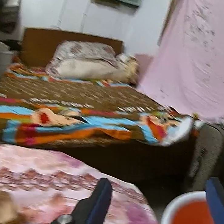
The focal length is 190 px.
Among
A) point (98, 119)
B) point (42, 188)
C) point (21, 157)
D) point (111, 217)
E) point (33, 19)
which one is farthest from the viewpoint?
point (33, 19)

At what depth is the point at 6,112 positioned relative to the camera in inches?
29.45

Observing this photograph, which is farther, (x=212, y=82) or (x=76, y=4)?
(x=76, y=4)

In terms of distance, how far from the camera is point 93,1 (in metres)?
2.289

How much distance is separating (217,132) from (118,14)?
2316 millimetres

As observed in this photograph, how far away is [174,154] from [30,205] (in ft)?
2.428

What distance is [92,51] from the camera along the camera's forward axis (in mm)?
2060

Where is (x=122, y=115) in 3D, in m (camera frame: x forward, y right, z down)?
(1.027, 0.058, 0.017)

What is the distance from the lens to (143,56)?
7.016 feet

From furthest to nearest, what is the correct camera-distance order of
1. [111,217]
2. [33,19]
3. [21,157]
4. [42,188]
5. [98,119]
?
1. [33,19]
2. [98,119]
3. [21,157]
4. [42,188]
5. [111,217]

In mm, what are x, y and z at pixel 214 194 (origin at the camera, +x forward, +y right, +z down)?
(91, 59, 48)

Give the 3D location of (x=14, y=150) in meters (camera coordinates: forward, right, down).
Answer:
(0.297, -0.177, 0.060)

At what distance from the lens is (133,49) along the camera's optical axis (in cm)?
243.3

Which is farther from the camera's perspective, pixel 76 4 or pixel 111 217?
pixel 76 4

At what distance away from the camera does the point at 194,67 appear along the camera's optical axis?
1.363 metres

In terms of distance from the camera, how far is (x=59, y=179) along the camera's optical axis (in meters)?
0.267

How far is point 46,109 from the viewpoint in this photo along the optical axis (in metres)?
0.934

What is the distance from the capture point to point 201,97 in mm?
1259

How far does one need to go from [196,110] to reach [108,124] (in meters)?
0.770

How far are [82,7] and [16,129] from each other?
225.3cm

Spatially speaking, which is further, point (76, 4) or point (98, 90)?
point (76, 4)

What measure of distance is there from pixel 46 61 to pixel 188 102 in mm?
1803

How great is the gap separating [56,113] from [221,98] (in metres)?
1.017
